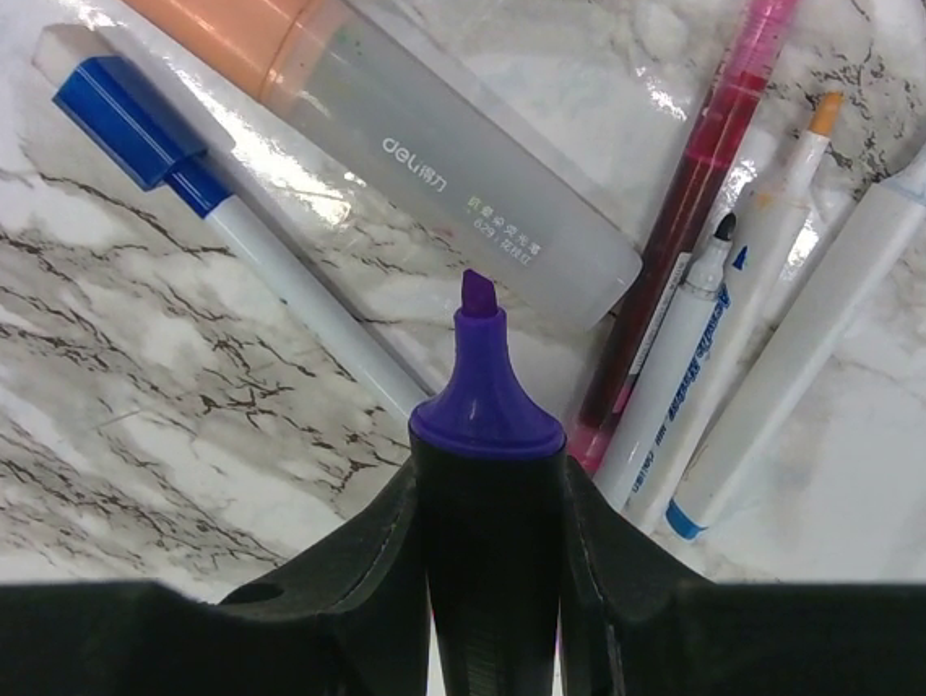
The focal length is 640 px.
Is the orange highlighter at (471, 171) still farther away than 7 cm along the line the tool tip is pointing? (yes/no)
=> No.
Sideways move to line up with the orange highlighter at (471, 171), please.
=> Left: 0.4 cm.
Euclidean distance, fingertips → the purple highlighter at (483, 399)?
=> ~5.0 cm.
